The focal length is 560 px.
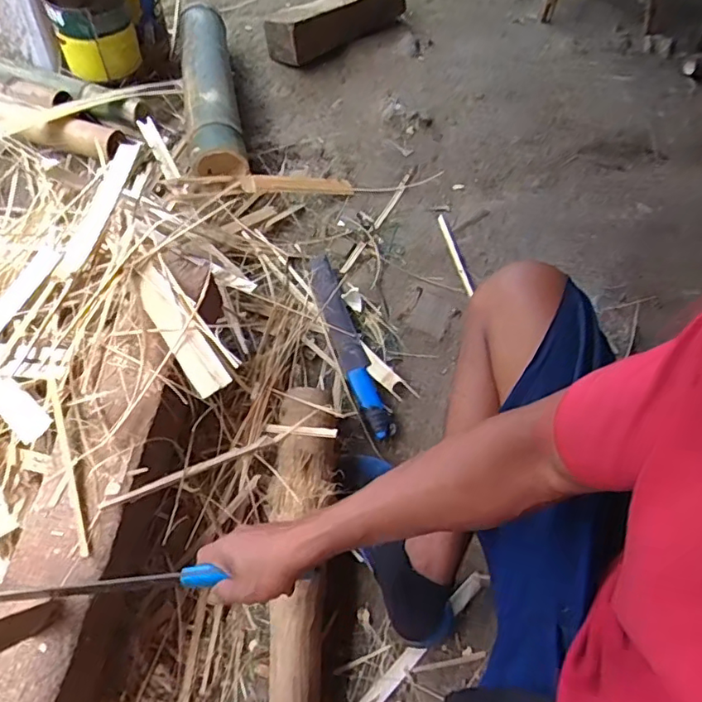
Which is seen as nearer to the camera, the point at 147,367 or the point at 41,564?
the point at 41,564

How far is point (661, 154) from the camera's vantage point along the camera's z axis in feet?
4.88

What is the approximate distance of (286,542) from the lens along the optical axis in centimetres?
51.0

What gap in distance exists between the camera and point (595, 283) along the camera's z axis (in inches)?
43.54

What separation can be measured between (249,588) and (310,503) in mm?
221

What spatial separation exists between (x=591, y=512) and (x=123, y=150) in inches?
33.12

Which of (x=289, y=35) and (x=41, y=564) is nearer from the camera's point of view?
(x=41, y=564)

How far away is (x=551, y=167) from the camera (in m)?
1.35

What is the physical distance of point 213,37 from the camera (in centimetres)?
134.4

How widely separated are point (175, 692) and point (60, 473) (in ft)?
1.00

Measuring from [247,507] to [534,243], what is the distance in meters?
0.81

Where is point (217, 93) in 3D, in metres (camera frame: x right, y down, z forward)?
(-0.287, -0.554, 1.198)

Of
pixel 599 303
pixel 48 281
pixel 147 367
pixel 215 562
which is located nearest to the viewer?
pixel 215 562

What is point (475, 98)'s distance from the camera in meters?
1.47

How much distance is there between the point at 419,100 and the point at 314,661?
51.16 inches

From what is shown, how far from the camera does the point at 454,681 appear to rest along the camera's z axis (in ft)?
2.36

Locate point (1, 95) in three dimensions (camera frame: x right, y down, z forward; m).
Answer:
(-0.775, -0.566, 1.236)

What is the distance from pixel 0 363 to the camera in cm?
73.6

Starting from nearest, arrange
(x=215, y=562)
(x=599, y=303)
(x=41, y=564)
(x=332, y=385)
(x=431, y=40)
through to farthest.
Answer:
1. (x=215, y=562)
2. (x=41, y=564)
3. (x=332, y=385)
4. (x=599, y=303)
5. (x=431, y=40)

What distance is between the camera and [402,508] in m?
0.48

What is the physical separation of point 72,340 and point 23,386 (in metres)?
0.08

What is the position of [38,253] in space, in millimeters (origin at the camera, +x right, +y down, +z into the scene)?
(-471, -147, 842)

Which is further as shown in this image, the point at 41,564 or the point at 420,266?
the point at 420,266
